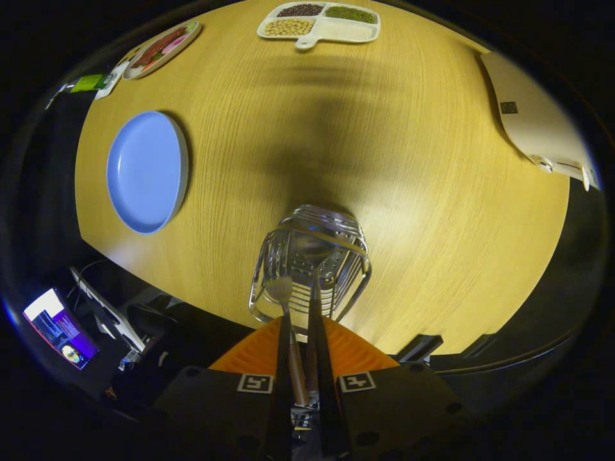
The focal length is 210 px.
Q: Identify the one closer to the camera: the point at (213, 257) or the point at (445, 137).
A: the point at (445, 137)
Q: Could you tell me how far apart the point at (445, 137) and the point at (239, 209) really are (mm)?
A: 256 millimeters
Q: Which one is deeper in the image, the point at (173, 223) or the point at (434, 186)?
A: the point at (173, 223)
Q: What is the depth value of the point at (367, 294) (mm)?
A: 253 millimeters
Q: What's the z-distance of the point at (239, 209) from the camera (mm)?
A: 245 millimeters
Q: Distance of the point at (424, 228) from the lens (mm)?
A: 207 millimeters
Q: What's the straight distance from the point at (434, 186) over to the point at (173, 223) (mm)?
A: 355 millimeters
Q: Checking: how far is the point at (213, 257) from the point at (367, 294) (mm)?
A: 225 millimeters
